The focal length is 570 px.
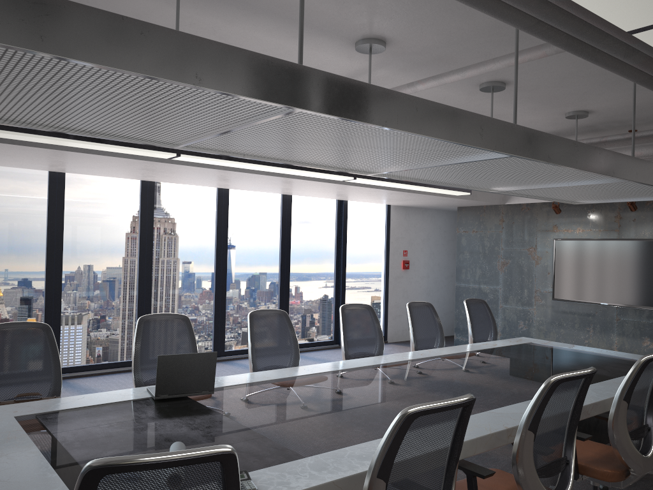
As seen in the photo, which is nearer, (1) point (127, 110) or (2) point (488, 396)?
(1) point (127, 110)

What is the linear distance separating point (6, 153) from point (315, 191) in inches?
161

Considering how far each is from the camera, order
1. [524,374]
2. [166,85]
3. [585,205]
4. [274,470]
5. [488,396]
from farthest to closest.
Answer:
[585,205] > [524,374] > [488,396] > [274,470] > [166,85]

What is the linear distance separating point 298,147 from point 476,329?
378cm

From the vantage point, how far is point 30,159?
19.3 ft

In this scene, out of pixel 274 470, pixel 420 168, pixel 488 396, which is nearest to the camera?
pixel 274 470

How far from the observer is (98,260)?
734 centimetres

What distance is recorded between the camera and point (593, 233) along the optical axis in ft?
27.5

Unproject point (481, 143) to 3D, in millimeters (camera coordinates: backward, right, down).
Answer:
(-3251, 889, -581)

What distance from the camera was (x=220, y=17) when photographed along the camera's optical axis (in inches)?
162

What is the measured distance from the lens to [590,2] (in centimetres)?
170

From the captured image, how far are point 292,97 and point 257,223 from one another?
6.47 metres

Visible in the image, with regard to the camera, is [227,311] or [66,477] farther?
[227,311]

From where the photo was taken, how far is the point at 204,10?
399cm

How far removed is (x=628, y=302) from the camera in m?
7.83

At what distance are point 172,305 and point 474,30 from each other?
18.2 feet

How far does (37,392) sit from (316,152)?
2.28 m

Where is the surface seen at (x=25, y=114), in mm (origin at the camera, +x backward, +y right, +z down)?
(-2792, -1484, -644)

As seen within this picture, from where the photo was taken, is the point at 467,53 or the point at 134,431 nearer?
the point at 134,431

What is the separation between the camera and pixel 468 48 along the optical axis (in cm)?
458

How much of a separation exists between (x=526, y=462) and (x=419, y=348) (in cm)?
319

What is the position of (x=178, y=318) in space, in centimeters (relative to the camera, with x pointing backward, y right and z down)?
(-435, -114, 57)

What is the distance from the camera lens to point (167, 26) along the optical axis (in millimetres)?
4297
